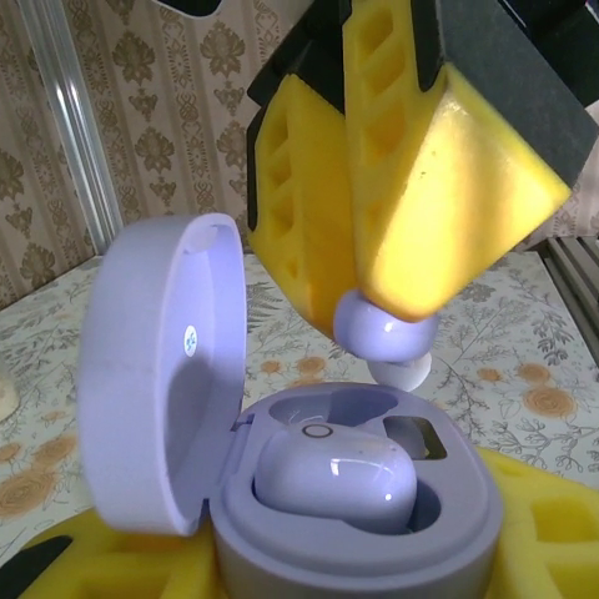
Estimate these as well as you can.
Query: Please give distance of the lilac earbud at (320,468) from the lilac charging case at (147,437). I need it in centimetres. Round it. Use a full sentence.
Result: The lilac charging case at (147,437) lies at a distance from the lilac earbud at (320,468) of about 2 cm.
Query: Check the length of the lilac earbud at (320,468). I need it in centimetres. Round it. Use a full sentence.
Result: Based on the photo, the length of the lilac earbud at (320,468) is estimated at 2 cm.
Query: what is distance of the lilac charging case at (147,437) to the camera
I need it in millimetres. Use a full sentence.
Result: The distance from the camera to the lilac charging case at (147,437) is 47 mm.
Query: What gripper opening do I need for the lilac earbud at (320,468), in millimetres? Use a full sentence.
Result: A gripper closing on the lilac earbud at (320,468) needs an opening of about 12 mm.
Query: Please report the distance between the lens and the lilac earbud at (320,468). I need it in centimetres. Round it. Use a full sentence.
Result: In camera coordinates, the lilac earbud at (320,468) has a depth of 6 cm.
